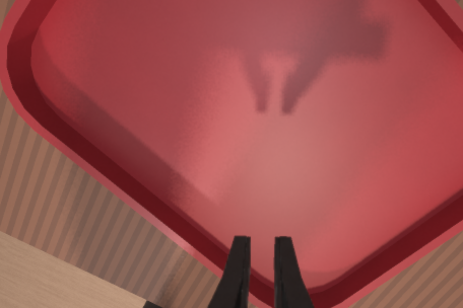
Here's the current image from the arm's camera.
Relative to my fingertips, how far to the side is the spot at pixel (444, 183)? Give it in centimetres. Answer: Laterally, the spot at pixel (444, 183) lies away from the gripper tips by 12.7 cm right.
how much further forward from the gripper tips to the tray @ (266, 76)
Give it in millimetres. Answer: Counting only the direction the gripper points, the tray @ (266, 76) is ahead of the jaw tips by 89 mm.
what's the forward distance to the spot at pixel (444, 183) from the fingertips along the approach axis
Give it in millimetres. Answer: Along where the gripper points, the separation between its tips and the spot at pixel (444, 183) is 77 mm.
